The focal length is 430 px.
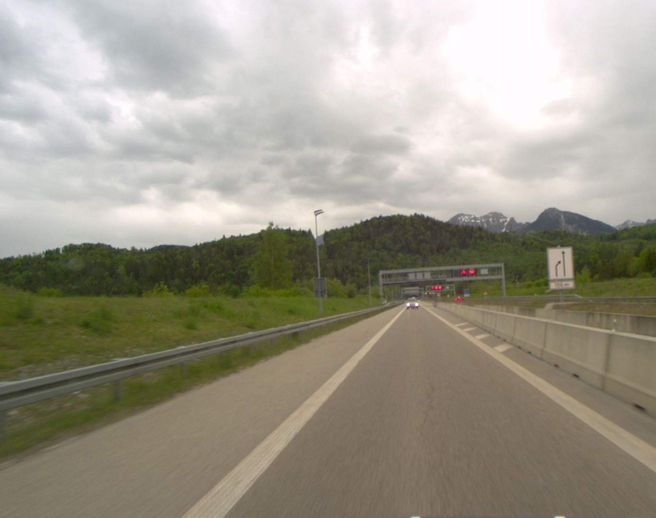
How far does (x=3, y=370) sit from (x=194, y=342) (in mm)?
7526

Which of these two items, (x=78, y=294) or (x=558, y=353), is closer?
(x=558, y=353)

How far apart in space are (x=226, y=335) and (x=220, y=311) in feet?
17.5

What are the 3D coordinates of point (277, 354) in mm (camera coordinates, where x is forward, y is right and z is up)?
(14010, -1450, -3077)

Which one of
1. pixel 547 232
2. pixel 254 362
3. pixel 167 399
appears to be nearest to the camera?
pixel 167 399

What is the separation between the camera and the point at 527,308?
22.9 m

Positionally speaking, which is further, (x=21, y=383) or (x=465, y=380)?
(x=21, y=383)

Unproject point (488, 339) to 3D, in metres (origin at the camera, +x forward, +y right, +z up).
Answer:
(15.13, 6.12, -3.01)

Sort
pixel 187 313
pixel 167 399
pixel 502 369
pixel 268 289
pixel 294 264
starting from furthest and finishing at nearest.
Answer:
pixel 294 264
pixel 268 289
pixel 187 313
pixel 502 369
pixel 167 399

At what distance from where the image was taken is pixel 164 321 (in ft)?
66.6

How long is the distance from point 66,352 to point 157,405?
645 cm

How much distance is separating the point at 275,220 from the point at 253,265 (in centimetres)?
675

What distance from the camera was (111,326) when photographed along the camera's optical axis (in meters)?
16.9

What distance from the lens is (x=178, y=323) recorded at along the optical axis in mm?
20638

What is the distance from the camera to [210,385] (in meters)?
9.37

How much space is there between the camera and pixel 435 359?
1094 cm

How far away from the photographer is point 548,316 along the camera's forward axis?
62.9 ft

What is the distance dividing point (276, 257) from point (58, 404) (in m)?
55.5

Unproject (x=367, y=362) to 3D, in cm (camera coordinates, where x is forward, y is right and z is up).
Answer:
(1124, 111, -277)

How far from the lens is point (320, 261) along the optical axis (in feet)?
143

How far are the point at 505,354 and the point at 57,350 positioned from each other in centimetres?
1208

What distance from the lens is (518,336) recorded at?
12.0 m

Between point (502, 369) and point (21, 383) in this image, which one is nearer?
point (502, 369)
